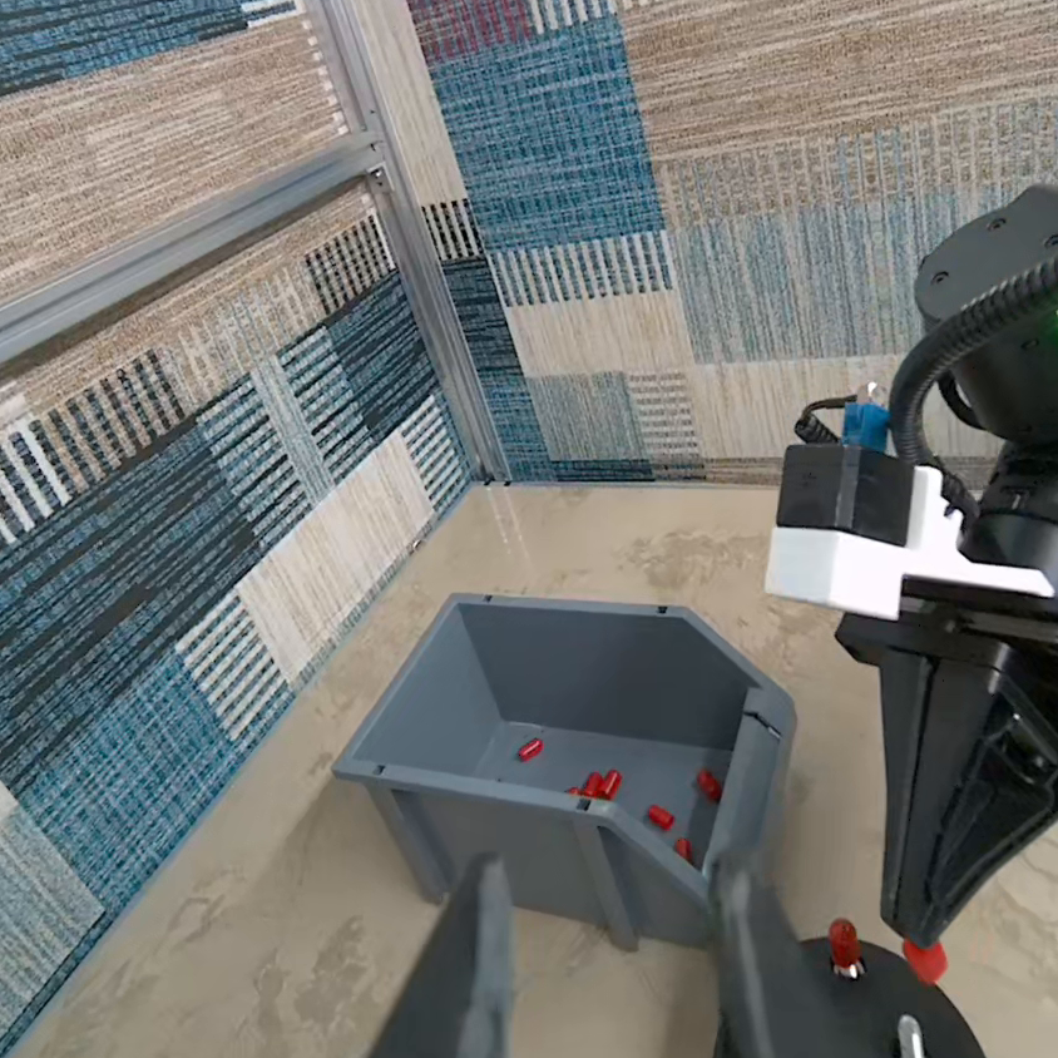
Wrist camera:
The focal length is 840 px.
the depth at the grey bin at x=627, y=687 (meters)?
Roughly 0.605 meters.
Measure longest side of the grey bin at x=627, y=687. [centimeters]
Roughly 25.9 centimeters.
